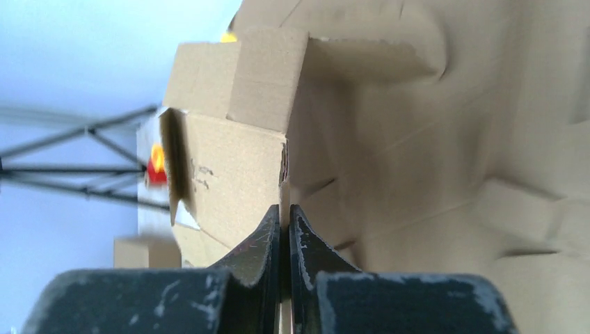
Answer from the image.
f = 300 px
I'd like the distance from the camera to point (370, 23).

244 mm

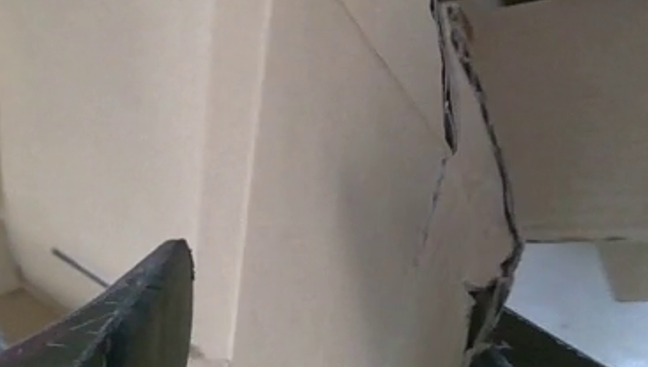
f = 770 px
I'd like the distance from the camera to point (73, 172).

340 mm

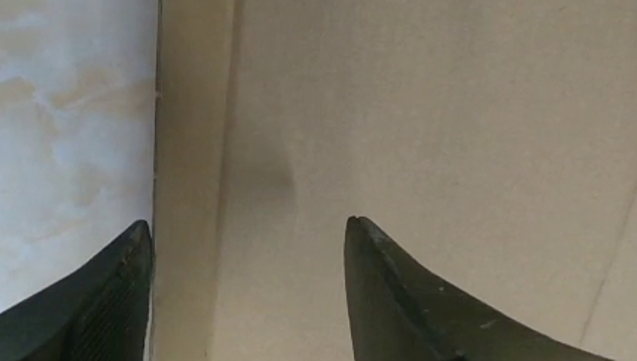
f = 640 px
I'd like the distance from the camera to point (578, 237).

210 mm

